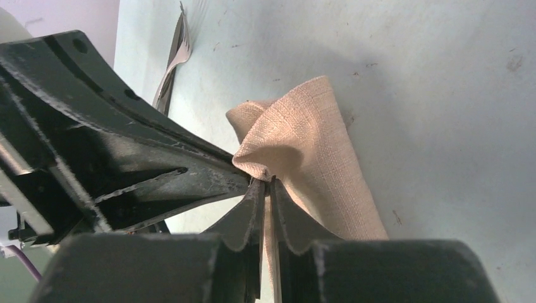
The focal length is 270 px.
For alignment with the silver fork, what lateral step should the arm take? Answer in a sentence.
Measured left/right from the fingertips, the silver fork sits 10cm left.
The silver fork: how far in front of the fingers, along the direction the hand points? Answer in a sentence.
Along the tool axis, the silver fork sits beyond the tool tip by 18cm.
